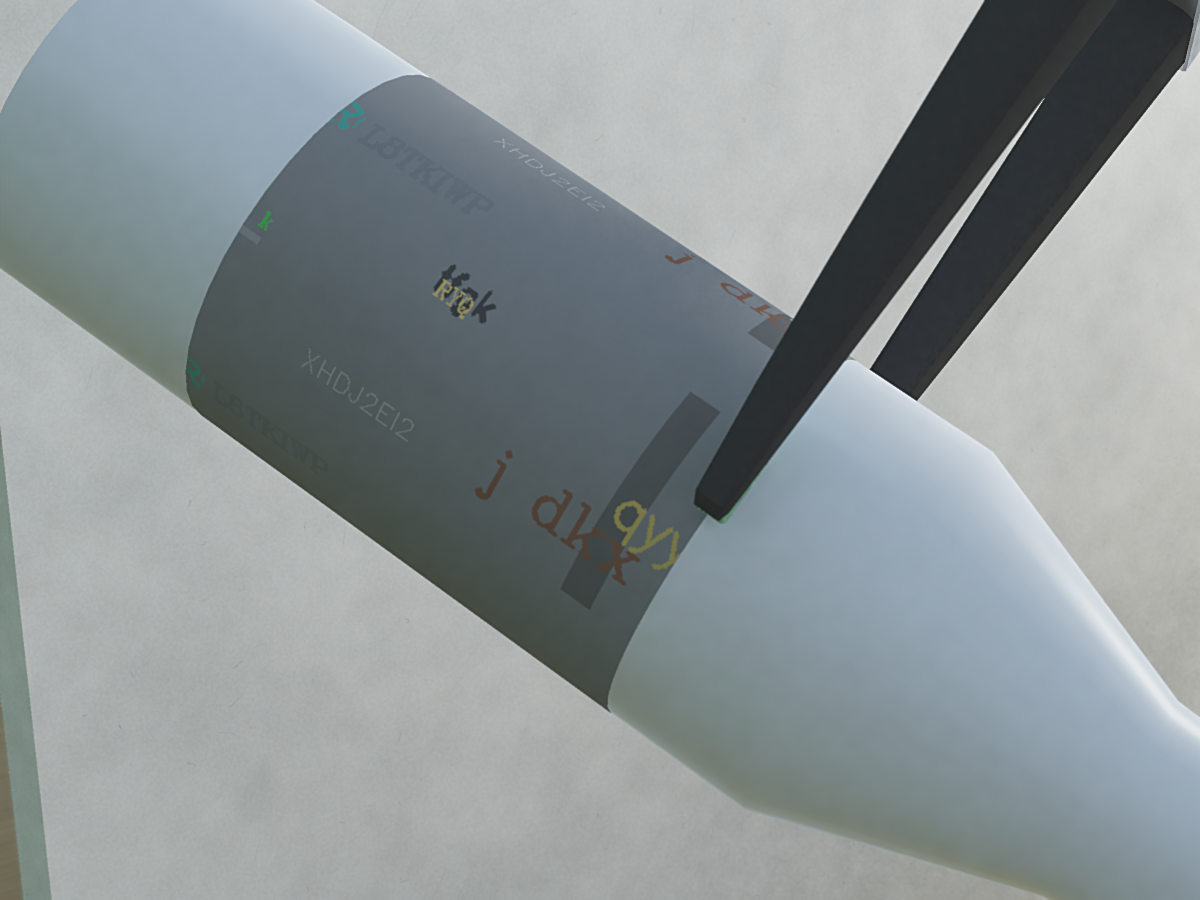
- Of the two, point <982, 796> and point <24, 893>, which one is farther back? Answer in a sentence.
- Measured from the camera, the farther of point <982, 796> and point <24, 893> is point <24, 893>.
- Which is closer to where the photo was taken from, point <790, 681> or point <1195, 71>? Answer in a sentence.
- Of point <790, 681> and point <1195, 71>, the one in front from the camera's view is point <790, 681>.
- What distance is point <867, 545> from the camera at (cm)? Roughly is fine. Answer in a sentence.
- As far as I can tell, point <867, 545> is 29 cm from the camera.
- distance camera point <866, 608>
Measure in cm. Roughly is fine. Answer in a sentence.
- As far as I can tell, point <866, 608> is 29 cm from the camera.
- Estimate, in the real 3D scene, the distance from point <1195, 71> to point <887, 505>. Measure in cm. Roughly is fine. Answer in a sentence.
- Measured in 3D, the distance from point <1195, 71> to point <887, 505> is 57 cm.
